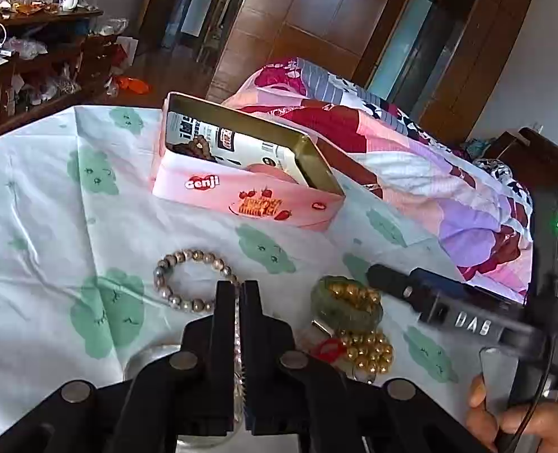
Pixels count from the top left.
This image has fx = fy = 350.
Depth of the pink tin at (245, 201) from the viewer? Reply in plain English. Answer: The pink tin at (245, 201) lies at roughly 33 cm from the camera.
